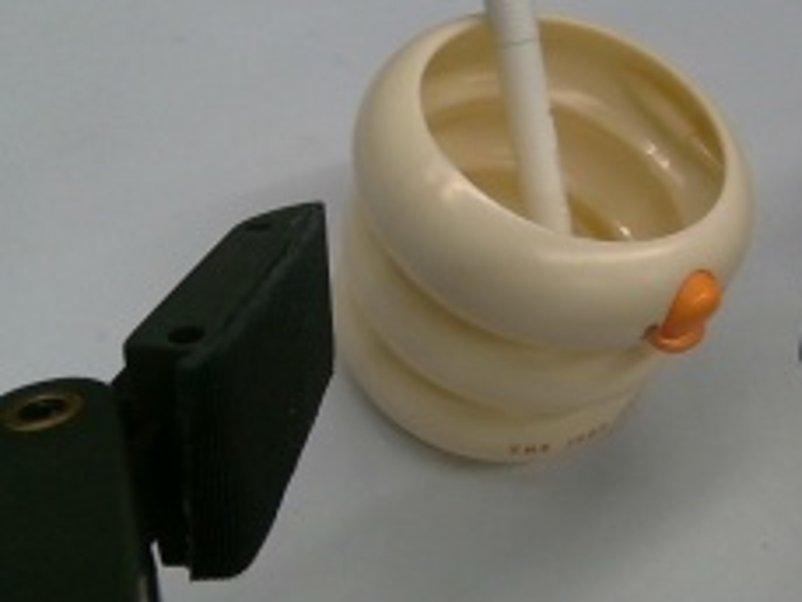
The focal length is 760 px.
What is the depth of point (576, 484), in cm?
23.3
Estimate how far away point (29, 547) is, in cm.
5.5
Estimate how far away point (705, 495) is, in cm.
24.3
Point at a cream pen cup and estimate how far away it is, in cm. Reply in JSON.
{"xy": [516, 323], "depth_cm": 16.6}
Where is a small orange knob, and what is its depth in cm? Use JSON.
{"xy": [674, 334], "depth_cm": 17.2}
